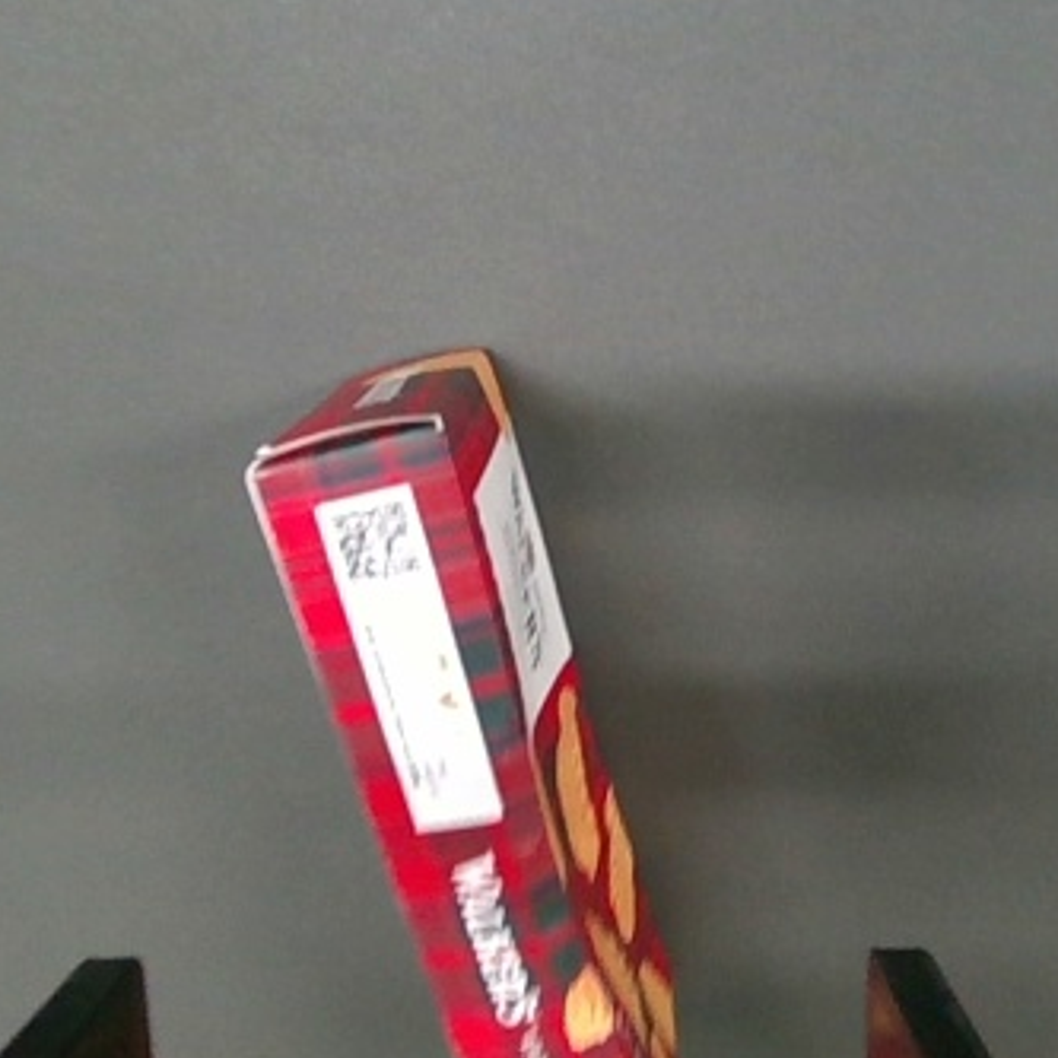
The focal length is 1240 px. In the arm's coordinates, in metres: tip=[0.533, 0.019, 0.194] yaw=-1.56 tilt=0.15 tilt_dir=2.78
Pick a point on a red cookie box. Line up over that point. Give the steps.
Red cookie box: pixel (487, 868)
Going straight down, the gripper lands at: (580, 544)
Error right in the image ≈ -0.015 m
Error up in the image ≈ -0.044 m
Image right, in the arm's axes = (cos(yaw), sin(yaw)) = (cos(-1.56), sin(-1.56)) = (0.011, -1.000)
Image up, in the arm's axes = (-sin(yaw), cos(yaw)) = (1.000, 0.011)
Move = error right × image right + error up × image up = -0.015 × (0.011, -1.000) + (-0.044) × (1.000, 0.011) = (-0.044, 0.015) m
Target = tip + move = (0.533, 0.019) + (-0.044, 0.015) = (0.489, 0.034) m
Distance to move = √((-0.044)² + 0.015²) = 0.046 m
Lined up already (within 0.02 m)? 0.046 ≥ 0.02, so no
